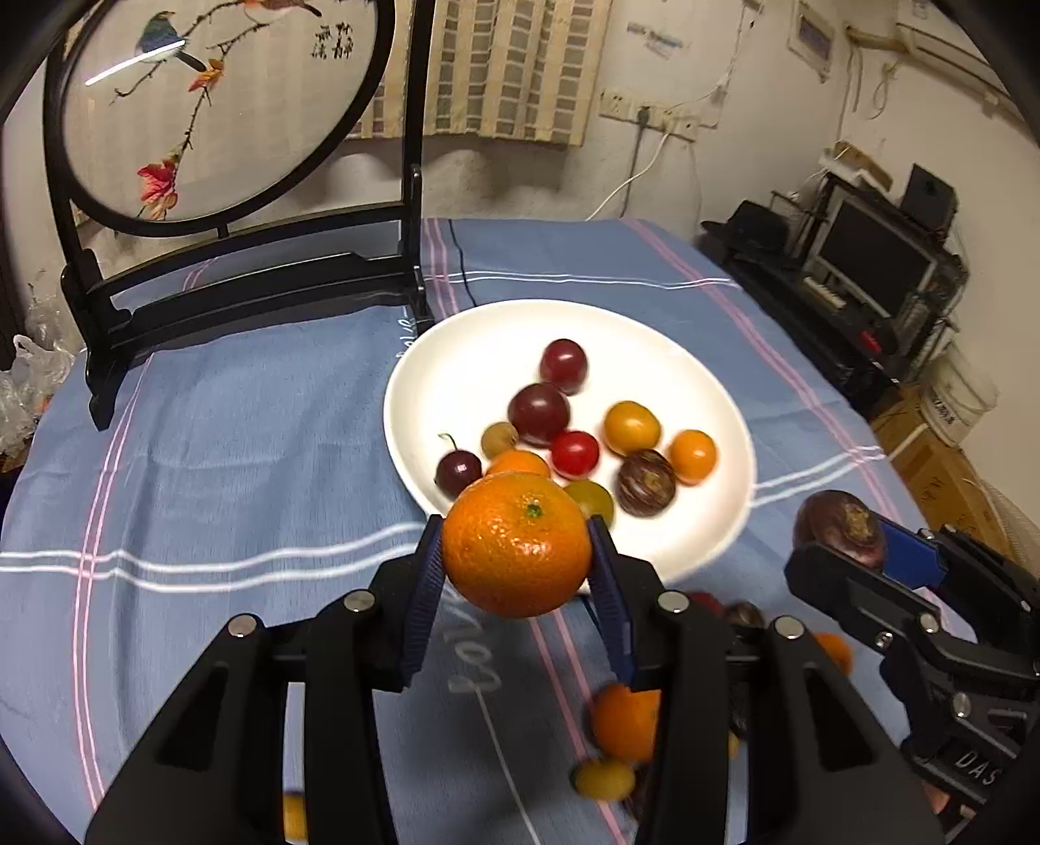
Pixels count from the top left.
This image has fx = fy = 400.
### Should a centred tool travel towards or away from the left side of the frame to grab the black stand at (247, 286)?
towards

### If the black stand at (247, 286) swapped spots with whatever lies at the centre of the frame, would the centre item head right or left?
left

